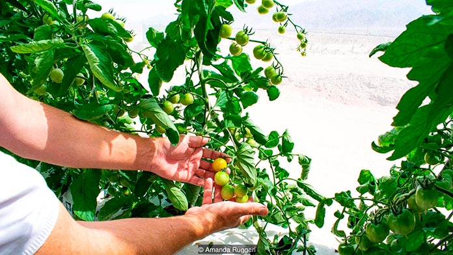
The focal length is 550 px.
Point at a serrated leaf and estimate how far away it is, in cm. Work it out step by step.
Position in the image: (38, 46)
Edge pixels: (12, 50), (64, 42)
Apparent size = sqrt((64 - 12)^2 + (50 - 42)^2) = 53 px
Physical size ≈ 9.0 cm
Distance from the camera = focal length * physical size / apparent size = 550 * 9.0 / 53 = 93.4 cm
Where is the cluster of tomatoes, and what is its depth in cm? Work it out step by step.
Position in the image: (225, 181)
Edge pixels: (213, 161), (242, 202)
Apparent size = sqrt((242 - 213)^2 + (202 - 161)^2) = 50 px
Physical size ≈ 9.7 cm
Distance from the camera = focal length * physical size / apparent size = 550 * 9.7 / 50 = 106.7 cm
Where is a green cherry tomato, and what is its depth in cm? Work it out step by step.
Position in the image: (401, 222)
Edge pixels: (388, 226), (414, 219)
Apparent size = sqrt((414 - 388)^2 + (226 - 219)^2) = 27 px
Physical size ≈ 3.7 cm
Distance from the camera = focal length * physical size / apparent size = 550 * 3.7 / 27 = 75.4 cm
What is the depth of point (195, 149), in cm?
115.6
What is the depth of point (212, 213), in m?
1.020
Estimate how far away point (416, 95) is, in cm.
61.4
